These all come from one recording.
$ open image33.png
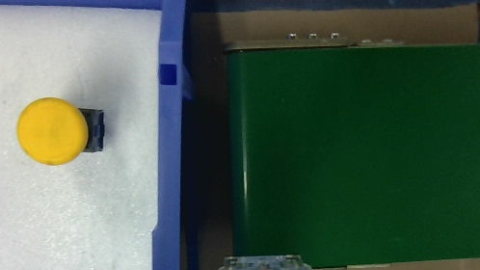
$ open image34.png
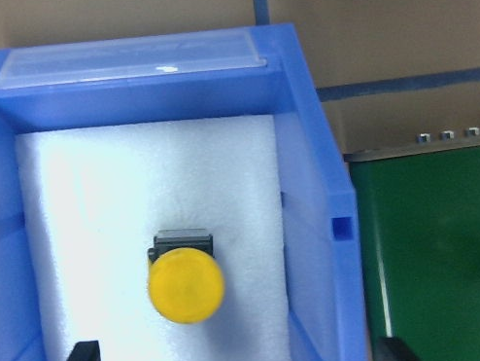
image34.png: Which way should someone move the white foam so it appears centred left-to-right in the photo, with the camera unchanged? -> right
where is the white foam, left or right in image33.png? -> left
